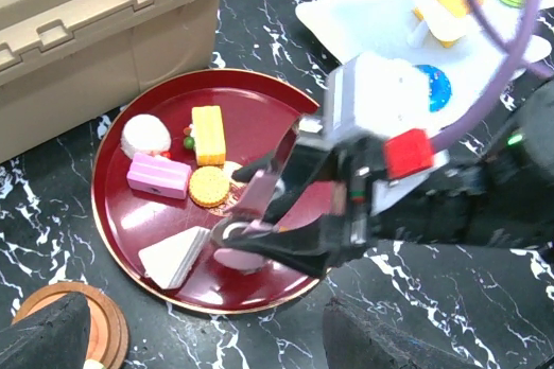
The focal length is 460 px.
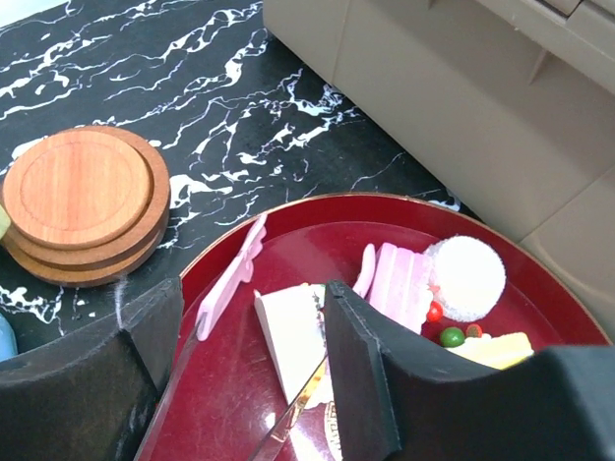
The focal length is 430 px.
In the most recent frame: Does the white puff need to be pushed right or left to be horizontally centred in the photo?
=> Left.
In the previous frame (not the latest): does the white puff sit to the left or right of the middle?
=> Left.
